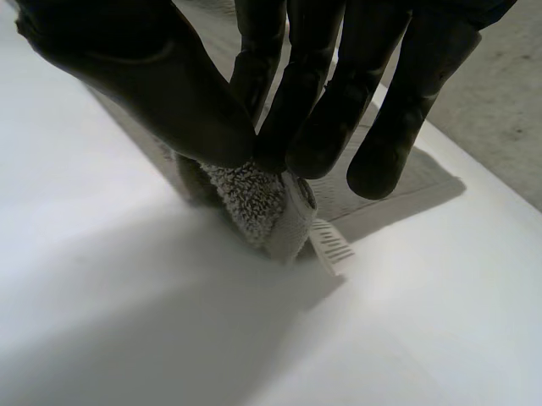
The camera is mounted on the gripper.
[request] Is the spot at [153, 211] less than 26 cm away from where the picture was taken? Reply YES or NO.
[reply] YES
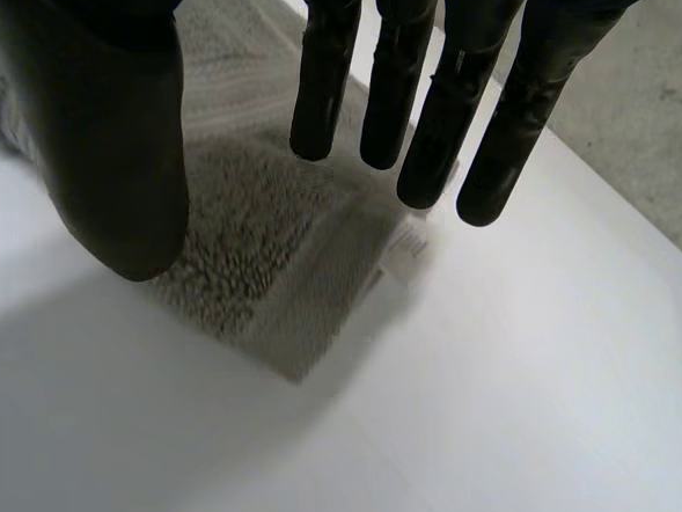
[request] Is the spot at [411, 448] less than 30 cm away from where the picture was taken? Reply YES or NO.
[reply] YES
